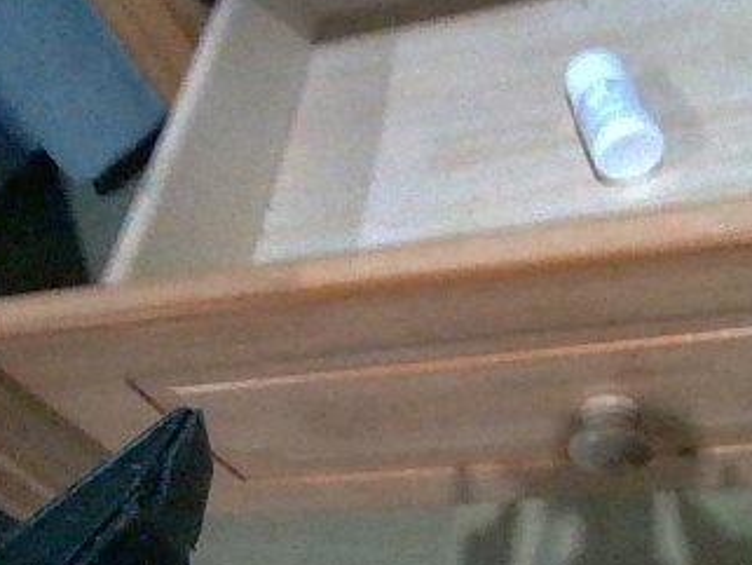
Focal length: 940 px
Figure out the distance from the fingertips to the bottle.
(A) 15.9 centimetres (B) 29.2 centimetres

B

